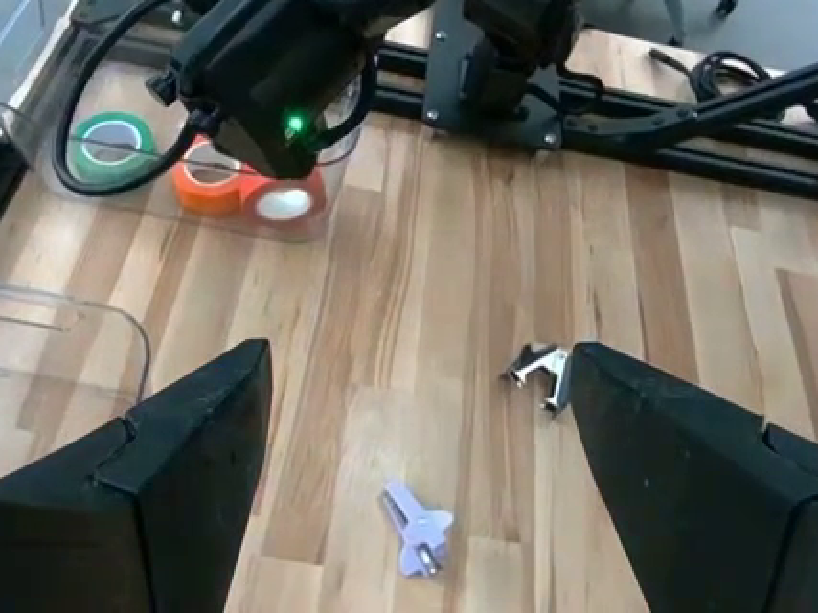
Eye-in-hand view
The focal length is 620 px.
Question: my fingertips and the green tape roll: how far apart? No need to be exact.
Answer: 42 cm

